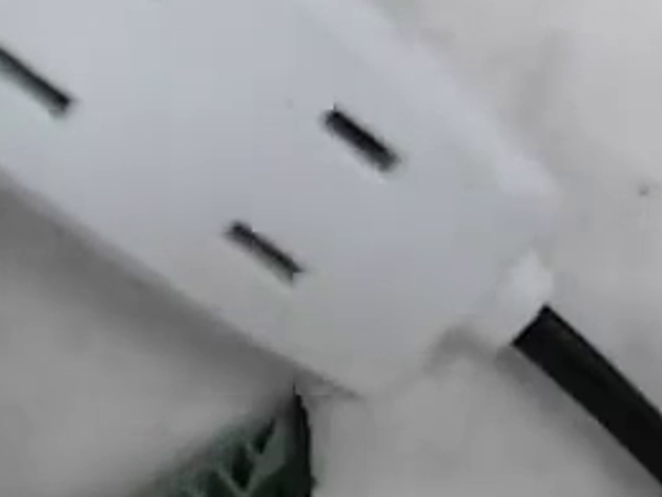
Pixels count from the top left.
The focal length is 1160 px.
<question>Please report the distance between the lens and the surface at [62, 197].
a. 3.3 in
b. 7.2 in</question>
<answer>a. 3.3 in</answer>
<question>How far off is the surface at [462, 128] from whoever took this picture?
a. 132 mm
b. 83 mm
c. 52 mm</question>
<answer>b. 83 mm</answer>
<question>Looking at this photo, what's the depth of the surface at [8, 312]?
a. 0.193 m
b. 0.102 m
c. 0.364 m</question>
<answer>b. 0.102 m</answer>
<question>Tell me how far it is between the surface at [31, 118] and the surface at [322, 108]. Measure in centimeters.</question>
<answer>2.0 cm</answer>
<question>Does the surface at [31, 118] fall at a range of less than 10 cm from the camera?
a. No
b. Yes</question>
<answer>b. Yes</answer>
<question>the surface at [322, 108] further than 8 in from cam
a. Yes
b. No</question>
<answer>b. No</answer>
